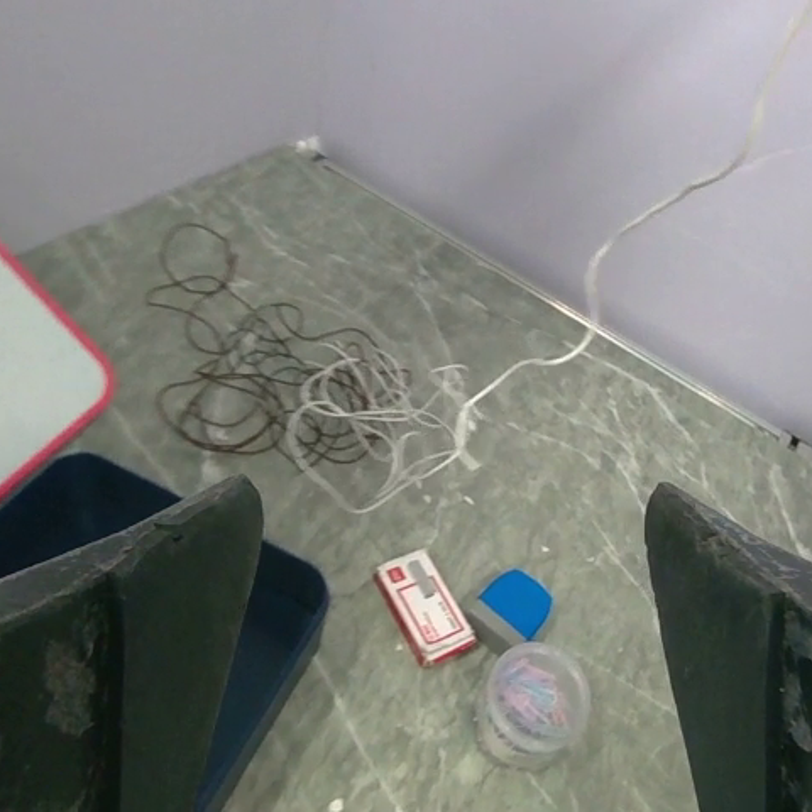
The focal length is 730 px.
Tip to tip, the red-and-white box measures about 7.2 cm.
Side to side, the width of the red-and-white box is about 3.8 cm.
